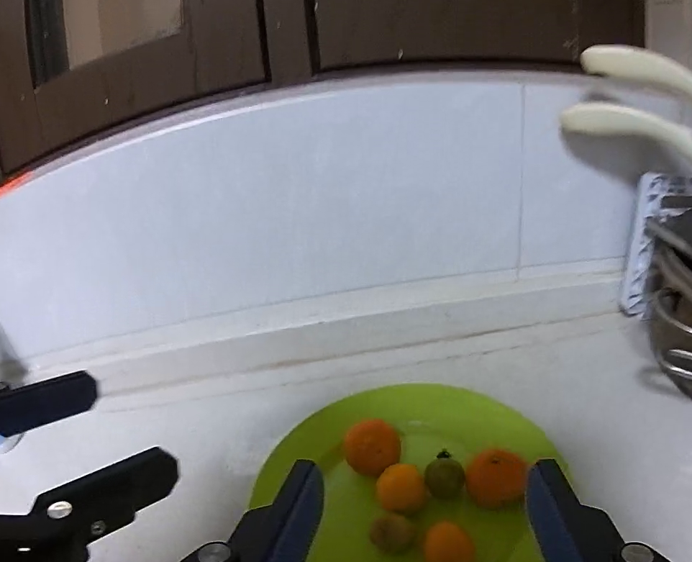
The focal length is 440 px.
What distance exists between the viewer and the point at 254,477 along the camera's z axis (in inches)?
12.56

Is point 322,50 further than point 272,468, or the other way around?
point 322,50

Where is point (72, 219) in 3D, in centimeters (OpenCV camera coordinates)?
(-26.7, -6.8, 36.9)

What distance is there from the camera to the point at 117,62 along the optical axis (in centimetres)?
36.7

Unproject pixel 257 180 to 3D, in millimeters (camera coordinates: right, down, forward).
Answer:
(-77, -86, 369)

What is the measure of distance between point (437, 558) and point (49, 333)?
0.458 meters

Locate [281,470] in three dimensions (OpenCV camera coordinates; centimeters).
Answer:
(-5.0, 13.4, 30.0)

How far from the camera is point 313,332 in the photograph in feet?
1.388

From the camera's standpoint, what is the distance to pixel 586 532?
2.78 inches

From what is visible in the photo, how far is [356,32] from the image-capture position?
1.219ft

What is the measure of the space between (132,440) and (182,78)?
0.345m

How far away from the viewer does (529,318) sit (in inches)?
16.77

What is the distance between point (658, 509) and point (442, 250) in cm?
29.1

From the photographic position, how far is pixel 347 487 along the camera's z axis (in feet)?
0.955

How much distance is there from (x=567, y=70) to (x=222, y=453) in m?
0.493

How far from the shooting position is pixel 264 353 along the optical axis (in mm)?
430

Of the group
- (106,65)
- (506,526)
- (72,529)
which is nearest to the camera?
(72,529)

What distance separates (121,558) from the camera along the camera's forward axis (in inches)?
10.25

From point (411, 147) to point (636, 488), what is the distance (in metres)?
0.323

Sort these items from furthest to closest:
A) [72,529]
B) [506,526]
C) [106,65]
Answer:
[106,65], [506,526], [72,529]

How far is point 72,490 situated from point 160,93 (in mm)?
392

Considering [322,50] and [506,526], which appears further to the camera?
[322,50]

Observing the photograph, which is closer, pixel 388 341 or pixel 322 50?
pixel 322 50
